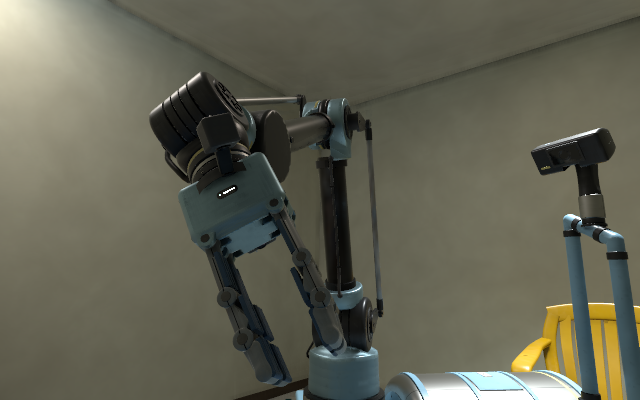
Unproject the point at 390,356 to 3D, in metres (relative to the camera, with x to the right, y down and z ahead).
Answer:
(0.541, 1.202, 2.918)

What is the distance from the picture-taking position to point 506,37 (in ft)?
8.226

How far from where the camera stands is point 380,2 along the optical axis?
2214 mm

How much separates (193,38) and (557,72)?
2.448 metres

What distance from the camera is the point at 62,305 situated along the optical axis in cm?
191.6

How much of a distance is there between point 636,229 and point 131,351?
2.918m

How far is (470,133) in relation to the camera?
280.9cm

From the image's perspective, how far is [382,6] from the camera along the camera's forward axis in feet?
7.370

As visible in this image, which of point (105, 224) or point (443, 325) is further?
point (443, 325)

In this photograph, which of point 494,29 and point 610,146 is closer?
point 610,146

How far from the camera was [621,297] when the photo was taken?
0.789 m

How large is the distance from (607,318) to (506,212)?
1.014m

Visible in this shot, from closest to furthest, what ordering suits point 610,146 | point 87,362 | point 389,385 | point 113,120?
point 610,146 → point 389,385 → point 87,362 → point 113,120

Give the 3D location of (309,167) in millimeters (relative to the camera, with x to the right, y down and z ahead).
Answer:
(-98, -304, 3550)

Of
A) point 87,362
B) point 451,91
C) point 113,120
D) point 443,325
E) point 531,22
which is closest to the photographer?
point 87,362

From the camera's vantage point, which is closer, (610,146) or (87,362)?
(610,146)

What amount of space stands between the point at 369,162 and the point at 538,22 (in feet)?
6.907

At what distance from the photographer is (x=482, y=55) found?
2716 mm

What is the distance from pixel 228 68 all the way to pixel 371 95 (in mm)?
1242

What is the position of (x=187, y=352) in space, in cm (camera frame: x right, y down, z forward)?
(-84.1, 96.9, 241.3)

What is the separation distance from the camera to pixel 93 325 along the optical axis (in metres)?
2.015

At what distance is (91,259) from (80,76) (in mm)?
1005

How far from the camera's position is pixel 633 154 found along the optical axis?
2185 mm
